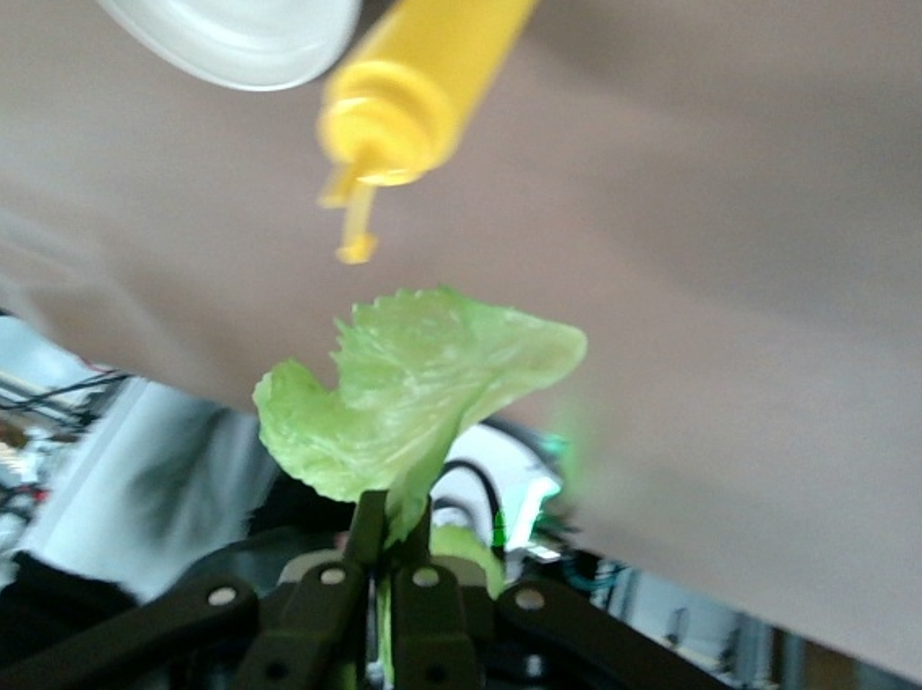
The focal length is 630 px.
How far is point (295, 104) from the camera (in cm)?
41.7
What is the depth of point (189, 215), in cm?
56.4
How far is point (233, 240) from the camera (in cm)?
56.7
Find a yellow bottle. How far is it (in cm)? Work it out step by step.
Position in the image: (401, 100)
Opposite edges: (364, 36), (468, 118)
Size in the image = sqrt((468 - 364)**2 + (118 - 36)**2) = 132 px
Real size ~ 4.9 cm
Distance = focal length * real size / size in the image = 630 * 4.9 / 132 = 23.4 cm
